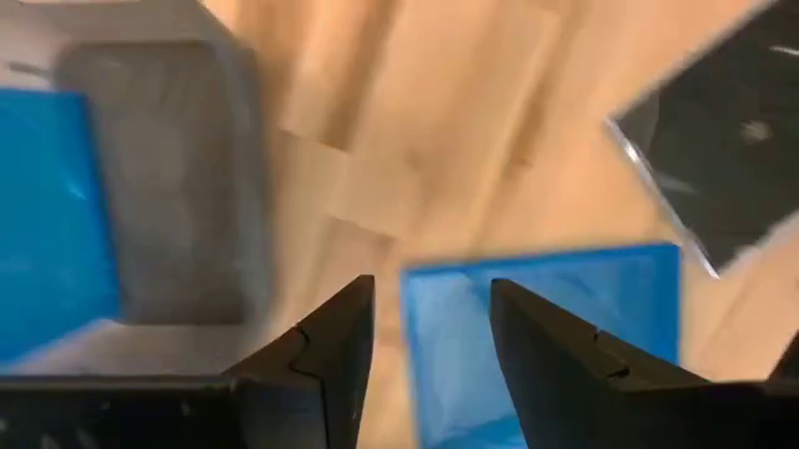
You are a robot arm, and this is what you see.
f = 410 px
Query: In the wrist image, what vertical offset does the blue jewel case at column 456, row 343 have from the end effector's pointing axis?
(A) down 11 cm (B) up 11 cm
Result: A
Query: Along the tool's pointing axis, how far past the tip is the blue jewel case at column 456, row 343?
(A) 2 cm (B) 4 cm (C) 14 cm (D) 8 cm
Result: C
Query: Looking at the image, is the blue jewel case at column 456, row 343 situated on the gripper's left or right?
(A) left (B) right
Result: B
